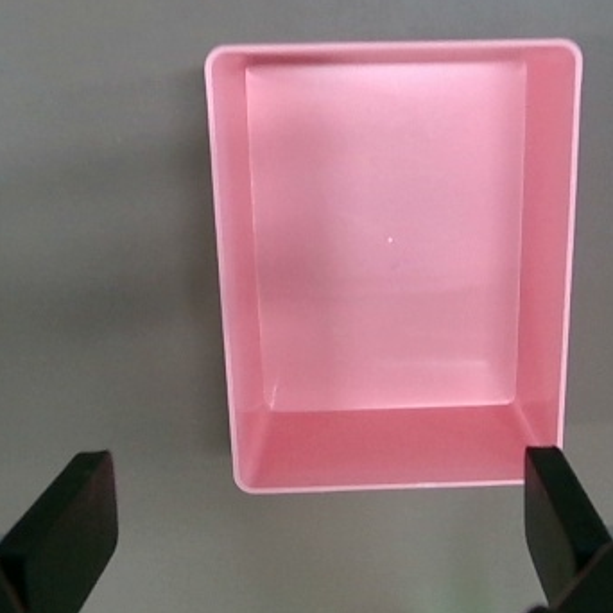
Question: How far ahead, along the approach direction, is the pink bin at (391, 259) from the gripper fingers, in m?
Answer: 0.404

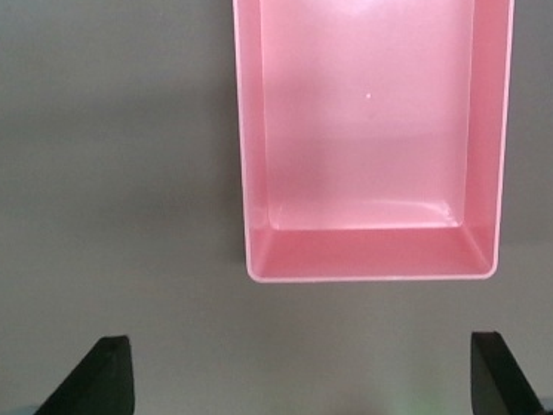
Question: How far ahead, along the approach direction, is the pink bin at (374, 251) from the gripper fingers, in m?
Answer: 0.428

